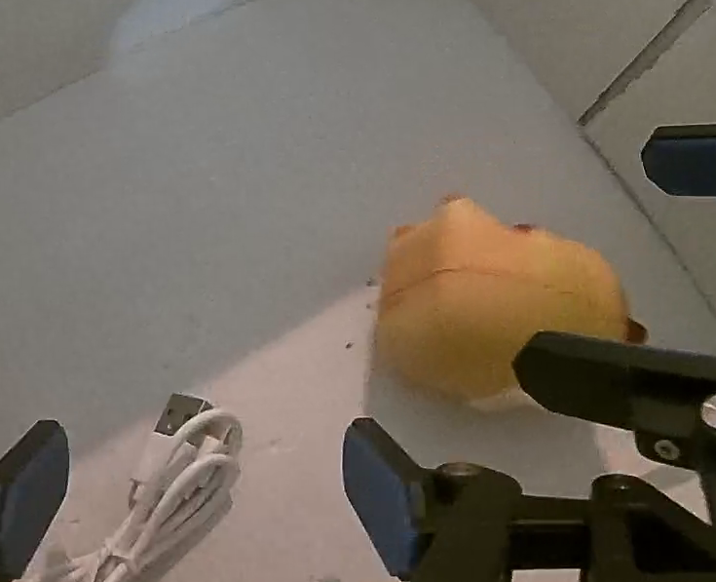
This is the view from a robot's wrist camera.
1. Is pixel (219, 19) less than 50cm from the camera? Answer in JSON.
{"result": true}
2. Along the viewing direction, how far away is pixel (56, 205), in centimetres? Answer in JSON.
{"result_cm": 19.3}
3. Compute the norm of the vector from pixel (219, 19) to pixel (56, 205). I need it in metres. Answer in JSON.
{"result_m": 0.085}
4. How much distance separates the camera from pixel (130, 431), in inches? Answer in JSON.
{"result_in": 7.1}
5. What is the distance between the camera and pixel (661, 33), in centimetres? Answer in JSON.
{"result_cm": 20.7}
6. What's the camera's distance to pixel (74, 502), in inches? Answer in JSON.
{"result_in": 6.7}
